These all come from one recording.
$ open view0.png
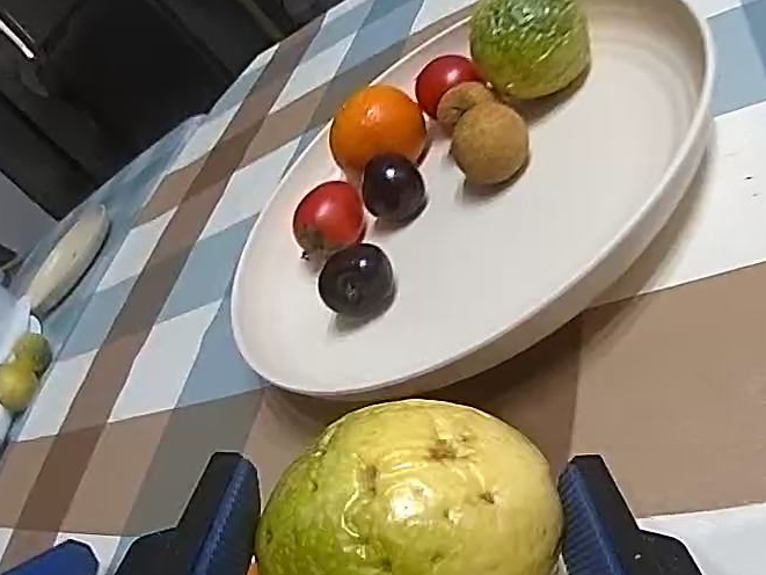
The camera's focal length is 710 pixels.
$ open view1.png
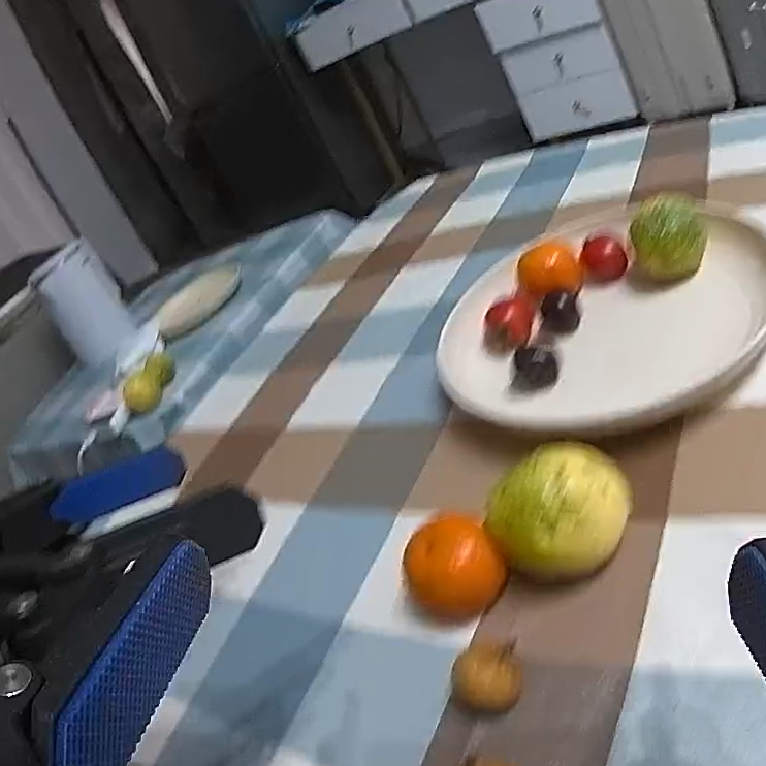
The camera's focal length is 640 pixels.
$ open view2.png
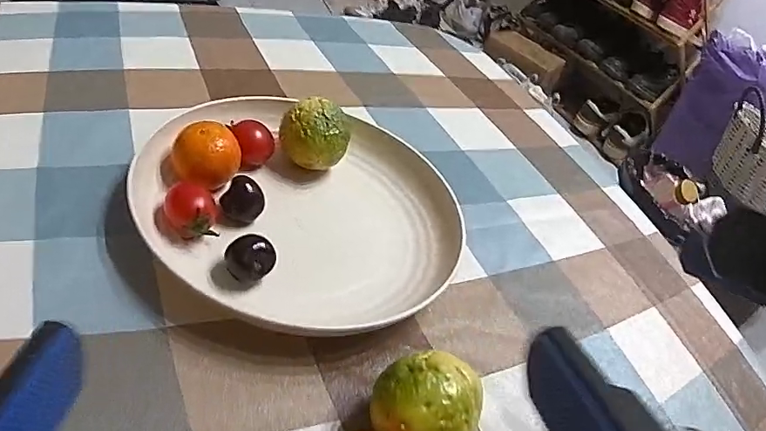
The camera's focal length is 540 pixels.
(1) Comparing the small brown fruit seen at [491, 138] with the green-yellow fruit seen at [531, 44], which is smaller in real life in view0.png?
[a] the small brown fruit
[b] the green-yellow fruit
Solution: a
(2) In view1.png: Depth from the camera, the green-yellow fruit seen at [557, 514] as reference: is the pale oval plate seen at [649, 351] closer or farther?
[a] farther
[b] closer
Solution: a
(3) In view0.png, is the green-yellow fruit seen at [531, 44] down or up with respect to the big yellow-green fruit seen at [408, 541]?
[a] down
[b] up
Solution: b
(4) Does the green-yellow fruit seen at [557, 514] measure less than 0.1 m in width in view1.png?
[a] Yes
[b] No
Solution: a
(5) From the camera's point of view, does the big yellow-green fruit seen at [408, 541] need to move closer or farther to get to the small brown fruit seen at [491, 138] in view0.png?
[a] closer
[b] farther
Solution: b
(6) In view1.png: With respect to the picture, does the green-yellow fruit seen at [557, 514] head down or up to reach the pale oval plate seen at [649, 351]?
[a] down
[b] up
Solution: b
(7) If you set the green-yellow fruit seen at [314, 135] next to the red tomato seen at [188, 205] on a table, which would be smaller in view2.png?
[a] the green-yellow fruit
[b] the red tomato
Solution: b
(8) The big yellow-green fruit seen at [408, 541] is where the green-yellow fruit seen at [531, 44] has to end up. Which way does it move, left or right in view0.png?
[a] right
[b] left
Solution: b
